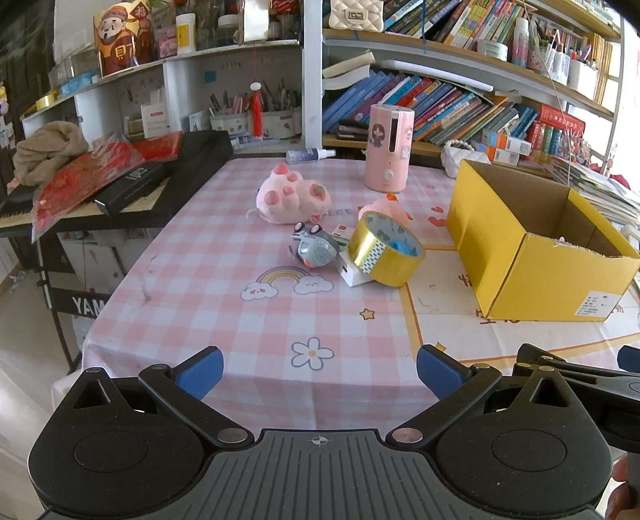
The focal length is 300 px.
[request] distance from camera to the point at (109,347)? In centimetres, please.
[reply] 26.5 cm
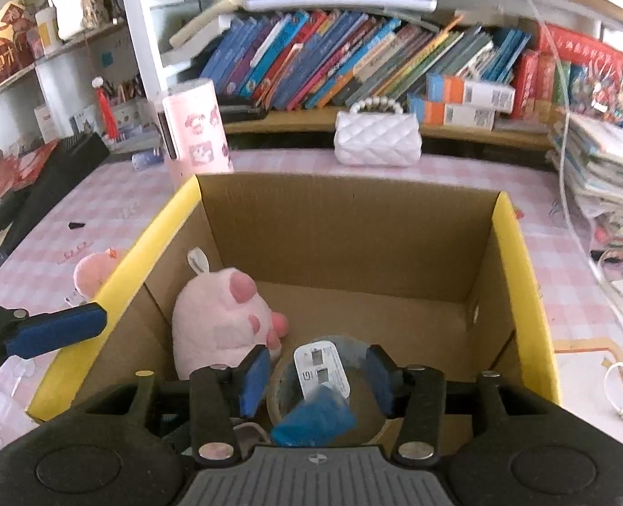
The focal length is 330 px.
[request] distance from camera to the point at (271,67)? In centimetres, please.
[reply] 55.1 cm
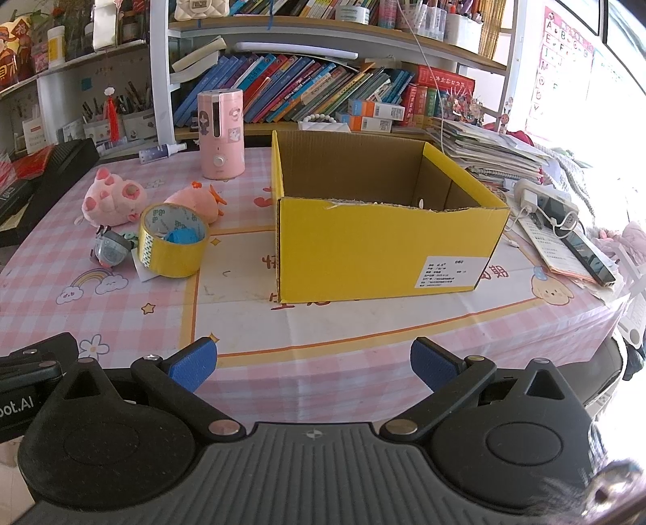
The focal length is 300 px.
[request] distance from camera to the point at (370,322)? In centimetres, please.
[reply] 29.5 cm
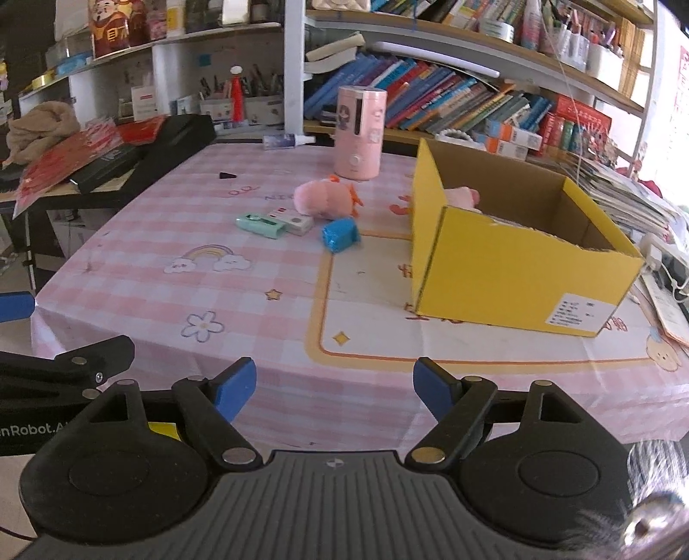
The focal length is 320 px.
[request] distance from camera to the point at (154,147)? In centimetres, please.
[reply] 58.8 cm
